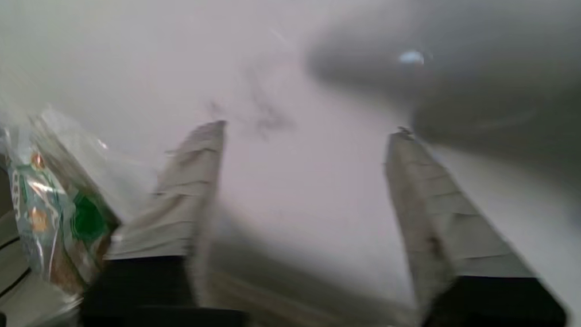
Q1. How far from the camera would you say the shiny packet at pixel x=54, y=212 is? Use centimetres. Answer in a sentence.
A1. The camera is separated from the shiny packet at pixel x=54, y=212 by 44 centimetres.

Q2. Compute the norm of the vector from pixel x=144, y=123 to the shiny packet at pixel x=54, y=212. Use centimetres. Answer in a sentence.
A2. The 3D distance between pixel x=144, y=123 and the shiny packet at pixel x=54, y=212 comes to 28 centimetres.

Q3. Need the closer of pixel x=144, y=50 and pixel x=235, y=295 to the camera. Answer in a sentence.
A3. Looking at pixel x=144, y=50 and pixel x=235, y=295, what sits nearer the lens is pixel x=144, y=50.

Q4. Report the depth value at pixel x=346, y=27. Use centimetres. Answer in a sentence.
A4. Along the camera's viewing axis, pixel x=346, y=27 is 12 centimetres out.

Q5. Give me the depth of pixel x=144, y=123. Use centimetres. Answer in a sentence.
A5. The camera's distance to pixel x=144, y=123 comes out to 25 centimetres.

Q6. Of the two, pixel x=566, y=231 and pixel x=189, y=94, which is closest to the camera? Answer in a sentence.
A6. Between pixel x=566, y=231 and pixel x=189, y=94, the lens is nearest to pixel x=566, y=231.

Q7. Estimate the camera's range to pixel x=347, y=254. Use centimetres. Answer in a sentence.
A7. Looking through the camera, pixel x=347, y=254 is about 21 centimetres away.

